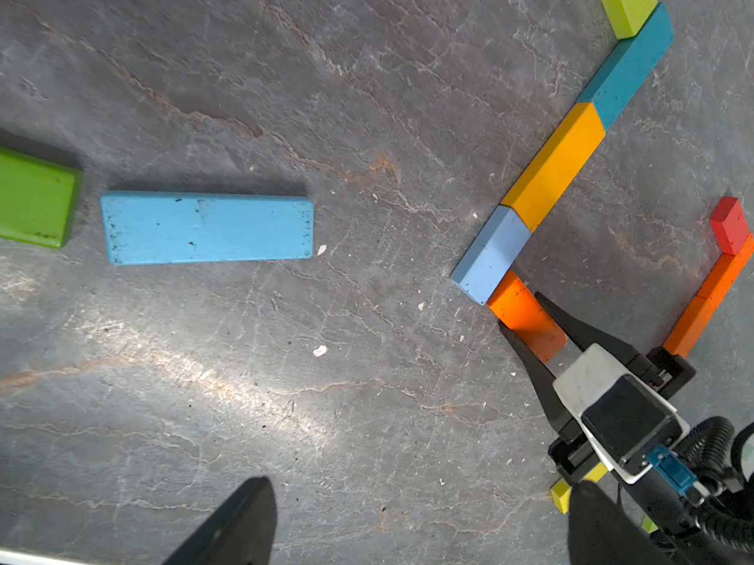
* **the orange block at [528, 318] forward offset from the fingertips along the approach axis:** 19.1 centimeters
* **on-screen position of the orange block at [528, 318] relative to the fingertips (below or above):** above
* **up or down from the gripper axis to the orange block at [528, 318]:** down
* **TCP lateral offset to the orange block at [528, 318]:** 8.5 centimeters right
